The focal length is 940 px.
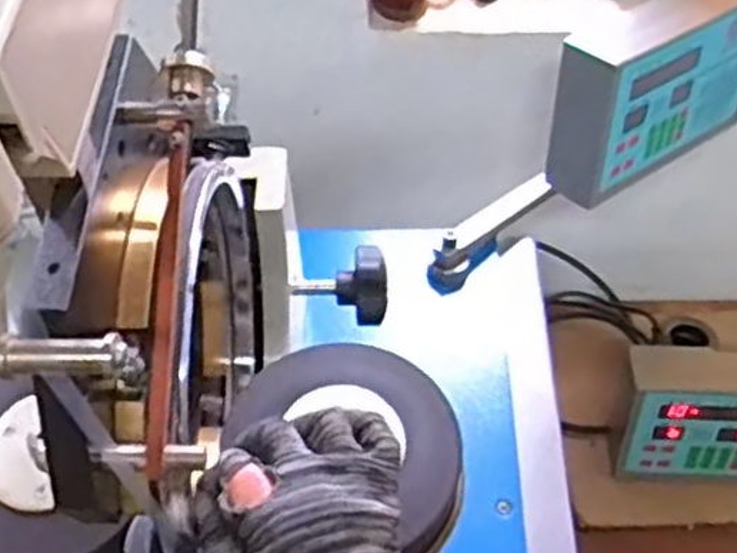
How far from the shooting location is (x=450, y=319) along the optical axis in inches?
33.49

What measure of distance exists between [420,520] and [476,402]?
307mm

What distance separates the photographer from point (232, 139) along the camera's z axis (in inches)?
23.91

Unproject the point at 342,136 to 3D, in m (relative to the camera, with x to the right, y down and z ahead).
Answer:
(-0.029, -0.152, 1.018)

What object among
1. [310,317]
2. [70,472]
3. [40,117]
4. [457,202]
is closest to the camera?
[40,117]

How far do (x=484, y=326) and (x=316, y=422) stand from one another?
1.298ft

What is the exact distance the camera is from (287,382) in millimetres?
535

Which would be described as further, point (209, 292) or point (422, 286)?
point (422, 286)

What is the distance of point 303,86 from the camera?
3.222ft

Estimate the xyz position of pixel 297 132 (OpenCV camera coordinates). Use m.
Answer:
(-0.077, -0.157, 1.017)

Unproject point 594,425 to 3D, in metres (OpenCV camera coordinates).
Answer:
(0.252, 0.165, 1.050)

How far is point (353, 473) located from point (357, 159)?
0.611 metres

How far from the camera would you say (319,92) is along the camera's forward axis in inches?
38.86

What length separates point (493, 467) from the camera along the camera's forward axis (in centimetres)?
75.7

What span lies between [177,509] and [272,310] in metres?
0.244

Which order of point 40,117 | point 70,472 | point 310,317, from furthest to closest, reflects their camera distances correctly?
1. point 310,317
2. point 70,472
3. point 40,117

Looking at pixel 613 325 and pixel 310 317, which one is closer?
pixel 310 317

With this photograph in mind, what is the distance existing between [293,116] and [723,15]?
437mm

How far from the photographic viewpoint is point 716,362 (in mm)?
882

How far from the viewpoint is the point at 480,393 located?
2.614 ft

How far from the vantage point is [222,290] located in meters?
0.659

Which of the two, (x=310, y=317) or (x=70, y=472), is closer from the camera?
(x=70, y=472)

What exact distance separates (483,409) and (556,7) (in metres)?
0.433
